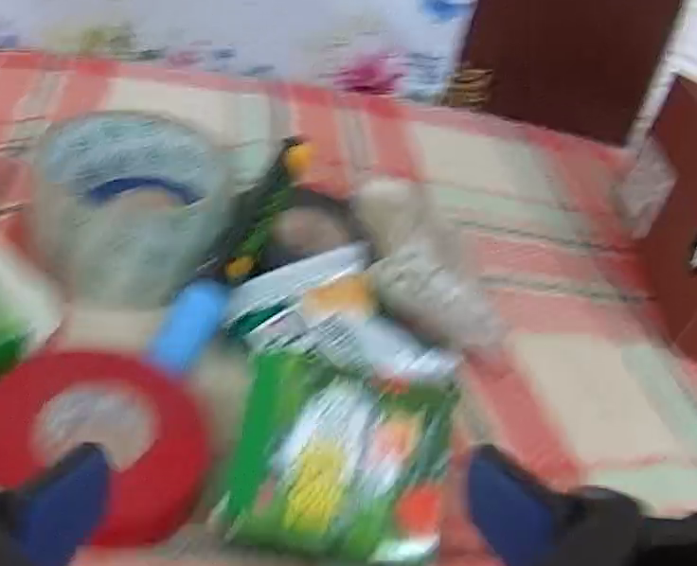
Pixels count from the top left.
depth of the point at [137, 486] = 0.19 meters
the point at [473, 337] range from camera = 0.29 meters
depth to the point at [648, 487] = 0.26 meters
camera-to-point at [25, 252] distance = 0.26 meters
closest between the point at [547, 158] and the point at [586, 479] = the point at [586, 479]
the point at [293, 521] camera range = 0.19 meters
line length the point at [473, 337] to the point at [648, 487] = 0.10 meters
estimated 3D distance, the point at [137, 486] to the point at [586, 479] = 0.16 meters
